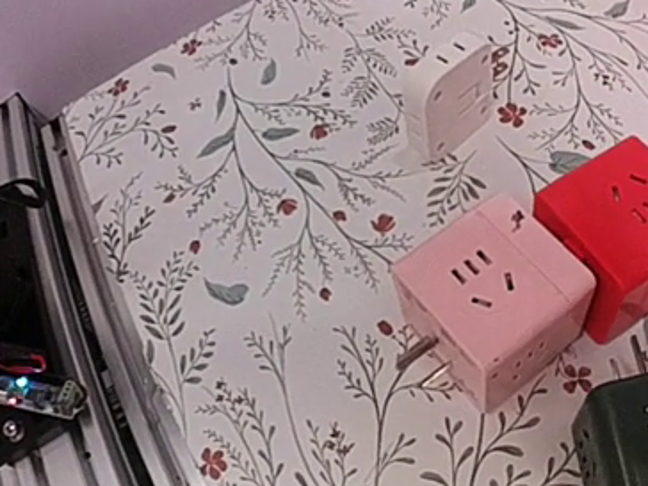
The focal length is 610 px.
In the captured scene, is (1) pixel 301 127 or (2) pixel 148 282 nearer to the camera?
(2) pixel 148 282

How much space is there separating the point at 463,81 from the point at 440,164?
0.177 feet

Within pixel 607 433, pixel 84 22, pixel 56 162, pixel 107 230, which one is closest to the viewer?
pixel 607 433

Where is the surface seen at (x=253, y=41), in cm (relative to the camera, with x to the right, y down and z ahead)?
(-5.4, -14.9, 43.4)

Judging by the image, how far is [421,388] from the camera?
26.8cm

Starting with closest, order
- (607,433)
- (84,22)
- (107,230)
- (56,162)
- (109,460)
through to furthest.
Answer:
(607,433)
(109,460)
(107,230)
(56,162)
(84,22)

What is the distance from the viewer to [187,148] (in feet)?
1.265

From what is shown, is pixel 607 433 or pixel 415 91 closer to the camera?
pixel 607 433

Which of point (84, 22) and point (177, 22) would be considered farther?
point (177, 22)

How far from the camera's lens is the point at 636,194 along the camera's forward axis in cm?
22.8

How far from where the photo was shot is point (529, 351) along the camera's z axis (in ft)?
0.723

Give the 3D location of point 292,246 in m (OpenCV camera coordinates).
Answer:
(-0.017, 0.002, 0.326)

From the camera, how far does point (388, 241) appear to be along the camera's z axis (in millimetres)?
314

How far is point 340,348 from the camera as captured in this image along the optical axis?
28.8cm

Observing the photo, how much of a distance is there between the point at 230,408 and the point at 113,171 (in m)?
0.192

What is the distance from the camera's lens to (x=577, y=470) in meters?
0.230

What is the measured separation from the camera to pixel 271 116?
384mm

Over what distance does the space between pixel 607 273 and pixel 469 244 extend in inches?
2.20

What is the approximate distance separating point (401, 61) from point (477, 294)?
0.712 ft

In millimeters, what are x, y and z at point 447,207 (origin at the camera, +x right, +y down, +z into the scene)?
(65, -19, 317)

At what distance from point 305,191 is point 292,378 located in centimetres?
11.0

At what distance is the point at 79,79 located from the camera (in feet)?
1.641

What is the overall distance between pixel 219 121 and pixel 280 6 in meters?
0.125
